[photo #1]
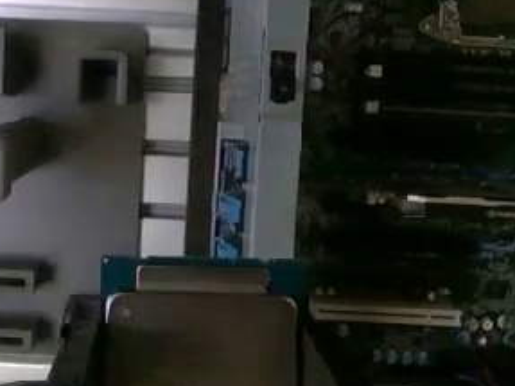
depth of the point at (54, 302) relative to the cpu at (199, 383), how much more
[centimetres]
27.1cm
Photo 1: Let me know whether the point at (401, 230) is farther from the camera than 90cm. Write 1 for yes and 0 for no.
0
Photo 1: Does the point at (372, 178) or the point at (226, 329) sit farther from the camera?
the point at (372, 178)
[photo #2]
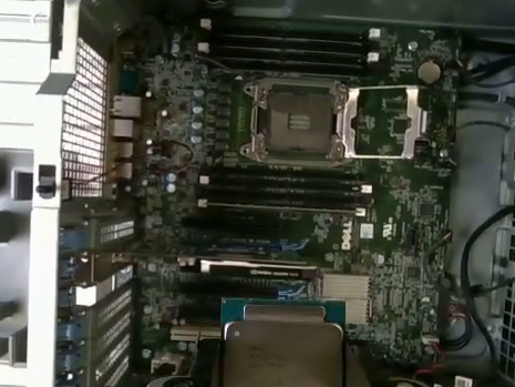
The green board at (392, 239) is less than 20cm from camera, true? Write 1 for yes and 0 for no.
0
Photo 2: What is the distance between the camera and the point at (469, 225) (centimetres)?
42.2cm
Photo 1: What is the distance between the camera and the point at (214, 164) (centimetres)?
42.3cm
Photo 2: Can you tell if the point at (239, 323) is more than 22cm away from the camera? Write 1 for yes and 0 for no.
0
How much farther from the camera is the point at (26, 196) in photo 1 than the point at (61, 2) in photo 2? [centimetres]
15.3cm
